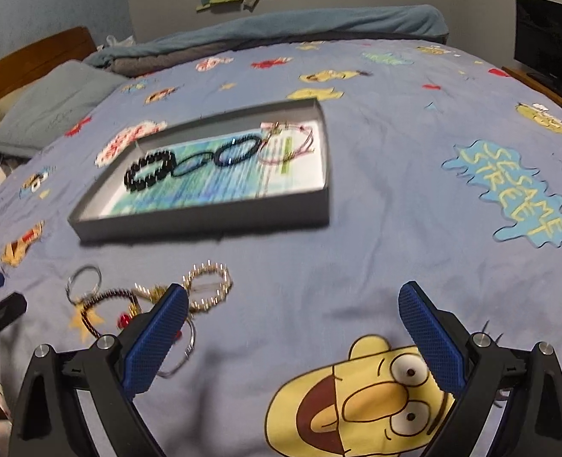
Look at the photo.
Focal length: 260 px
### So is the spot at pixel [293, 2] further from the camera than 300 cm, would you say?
No.

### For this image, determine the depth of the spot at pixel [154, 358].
7.5 cm.

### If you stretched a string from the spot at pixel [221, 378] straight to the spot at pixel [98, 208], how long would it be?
28.0 cm.

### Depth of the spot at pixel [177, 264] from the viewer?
20.1 cm.

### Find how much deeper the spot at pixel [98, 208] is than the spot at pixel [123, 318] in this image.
12.8 cm.

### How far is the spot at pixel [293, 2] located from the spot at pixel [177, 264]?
233.6 cm.

